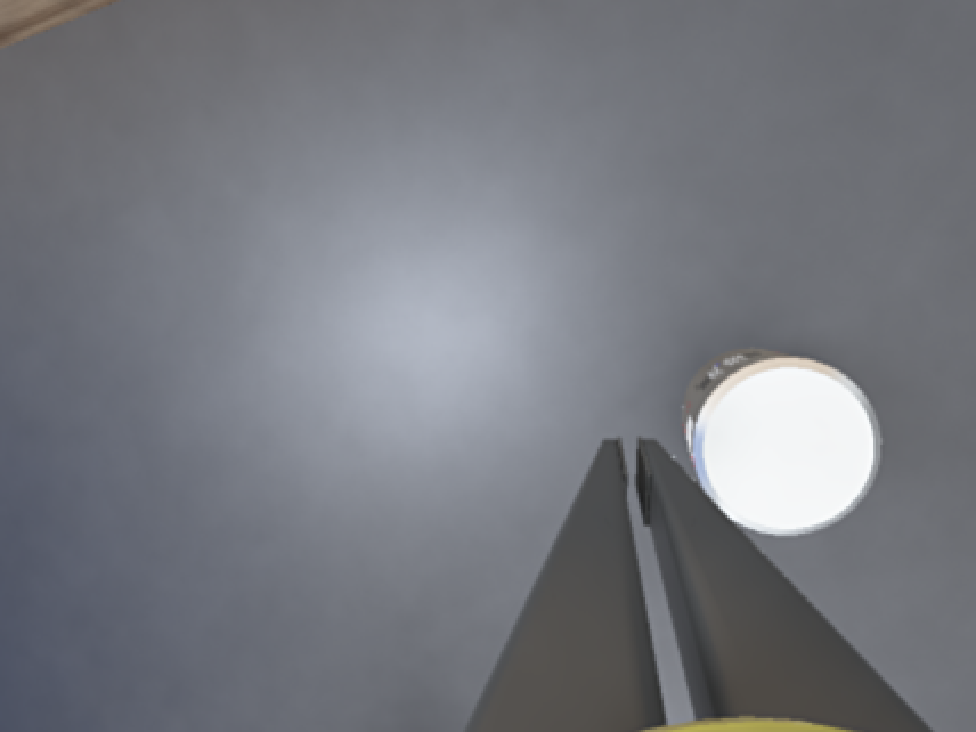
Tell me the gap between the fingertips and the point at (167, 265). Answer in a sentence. That's about 37.8 centimeters.
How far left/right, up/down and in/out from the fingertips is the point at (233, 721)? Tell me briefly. 24.9 centimeters left, 29.9 centimeters down and 17.4 centimeters forward, gripper frame.
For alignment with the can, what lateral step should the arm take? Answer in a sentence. My estimate is 7.1 centimeters right.
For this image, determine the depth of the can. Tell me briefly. Looks like 24.9 centimeters.
